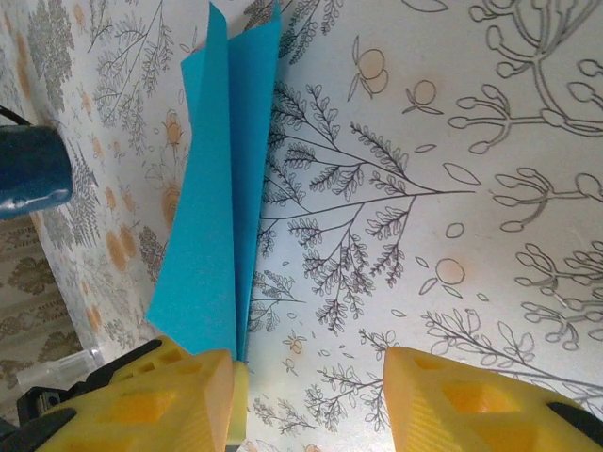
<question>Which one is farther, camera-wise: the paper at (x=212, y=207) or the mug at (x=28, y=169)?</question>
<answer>the mug</answer>
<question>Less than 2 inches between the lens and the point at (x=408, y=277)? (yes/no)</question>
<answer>no</answer>
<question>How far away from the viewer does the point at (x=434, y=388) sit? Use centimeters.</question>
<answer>approximately 6.8 centimeters</answer>
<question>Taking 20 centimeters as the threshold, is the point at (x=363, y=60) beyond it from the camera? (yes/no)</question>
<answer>no</answer>
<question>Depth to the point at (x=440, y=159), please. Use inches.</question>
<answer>approximately 4.3 inches</answer>
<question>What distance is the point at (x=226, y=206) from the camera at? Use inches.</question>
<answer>approximately 5.4 inches</answer>
